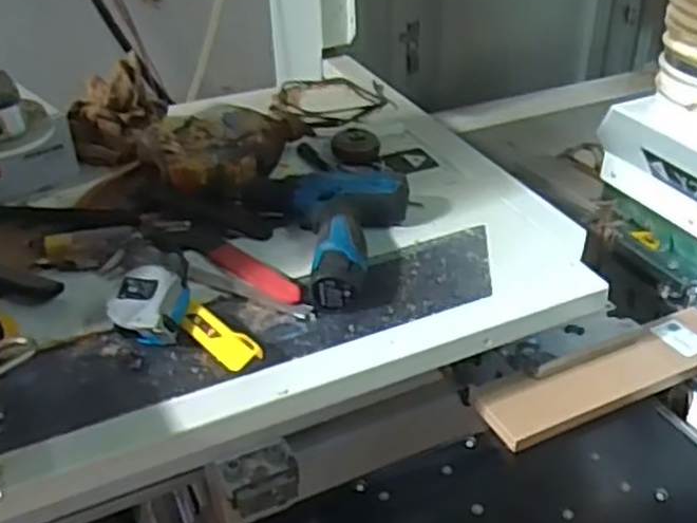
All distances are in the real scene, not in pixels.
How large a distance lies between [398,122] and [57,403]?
59.7cm

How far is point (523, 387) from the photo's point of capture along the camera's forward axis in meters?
0.83

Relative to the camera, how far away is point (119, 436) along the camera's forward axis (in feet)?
2.04

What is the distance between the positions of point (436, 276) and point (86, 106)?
1.550 ft

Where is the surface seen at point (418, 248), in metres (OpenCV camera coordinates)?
(0.076, -0.013, 0.845)

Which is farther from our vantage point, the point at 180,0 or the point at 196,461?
the point at 180,0

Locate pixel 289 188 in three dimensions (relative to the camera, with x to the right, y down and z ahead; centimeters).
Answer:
(-6.3, -7.9, 87.4)

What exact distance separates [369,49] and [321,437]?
77.0cm

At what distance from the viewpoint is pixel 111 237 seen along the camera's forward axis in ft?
2.78

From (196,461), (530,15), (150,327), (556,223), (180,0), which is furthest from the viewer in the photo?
(180,0)

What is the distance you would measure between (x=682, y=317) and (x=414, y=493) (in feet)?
1.37

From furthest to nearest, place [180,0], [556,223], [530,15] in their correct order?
[180,0] > [530,15] > [556,223]

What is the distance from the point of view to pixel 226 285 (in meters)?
0.79

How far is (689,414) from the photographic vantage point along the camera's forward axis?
87.2cm

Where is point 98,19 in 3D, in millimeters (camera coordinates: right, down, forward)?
(-659, -639, 2190)

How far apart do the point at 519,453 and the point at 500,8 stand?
46.27 inches

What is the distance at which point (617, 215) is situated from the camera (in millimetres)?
1076

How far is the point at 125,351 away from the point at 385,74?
997mm

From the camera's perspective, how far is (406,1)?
1.54m

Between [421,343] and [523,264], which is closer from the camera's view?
[421,343]

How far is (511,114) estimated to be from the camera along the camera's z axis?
60.24 inches

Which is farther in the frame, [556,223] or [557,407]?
[556,223]

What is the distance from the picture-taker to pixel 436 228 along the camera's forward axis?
0.88m
